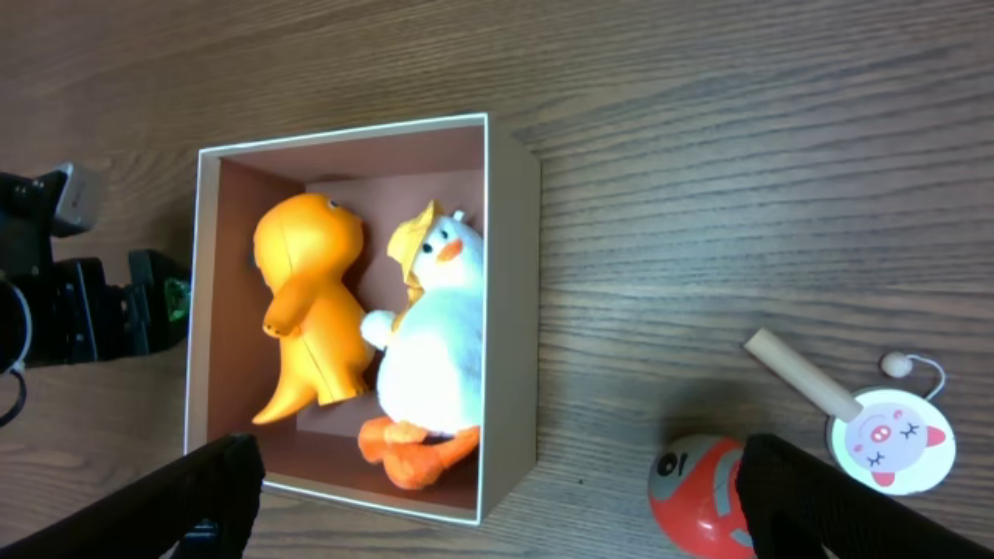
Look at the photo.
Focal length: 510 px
I need the approach-axis distance from the fingertips to the pig-face rattle seen at (886, 435).
0.115 m
I need the approach-axis distance from the fingertips to the red ball toy seen at (707, 497).
0.091 m
I need the approach-axis distance from the fingertips to the container seen at (513, 311).
0.166 m
In tool terms, how much left/right and up/down until the tool tip points at the red ball toy seen at (707, 497)?
0.095 m right and 0.110 m down
Q: lateral offset of the pig-face rattle seen at (886, 435) from the end effector's fingertips.
0.188 m right
How far sideways must you move the gripper to be aligned with the container seen at (513, 311)?
0.010 m right
